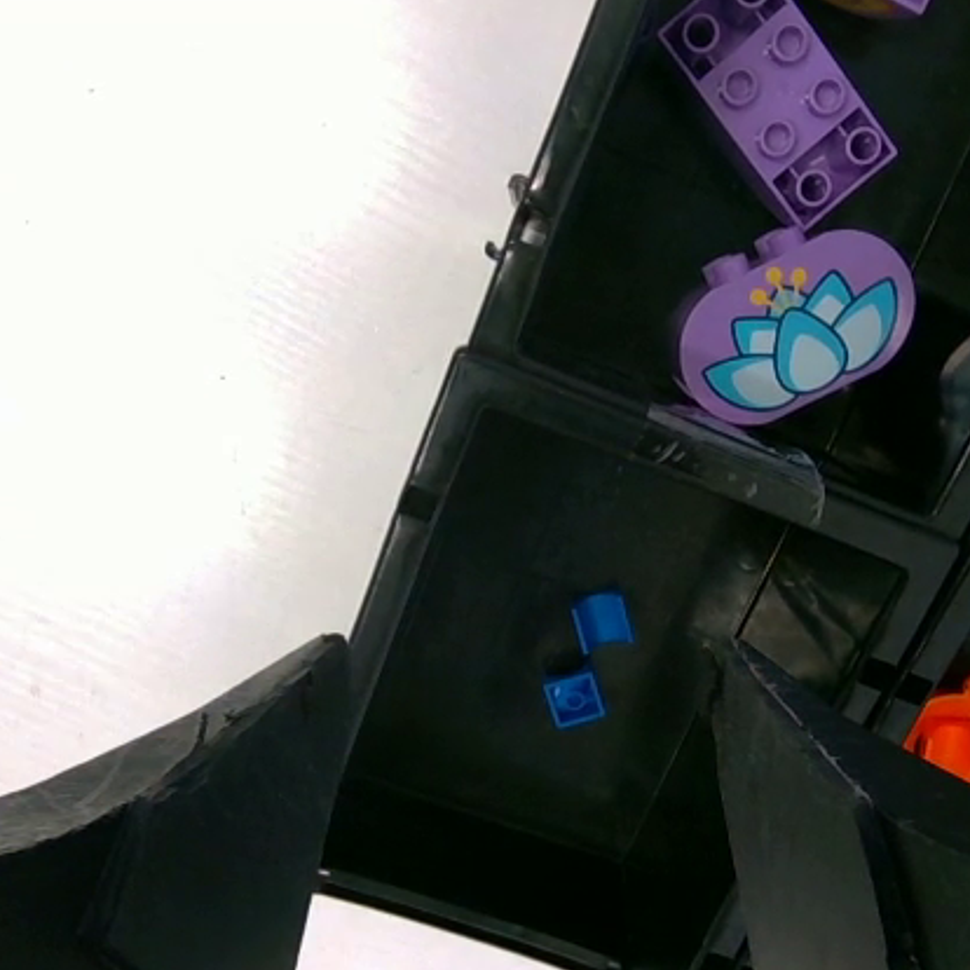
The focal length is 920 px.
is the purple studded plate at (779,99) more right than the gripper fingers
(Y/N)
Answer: Y
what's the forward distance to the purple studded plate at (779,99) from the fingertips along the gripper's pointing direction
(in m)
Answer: 0.158
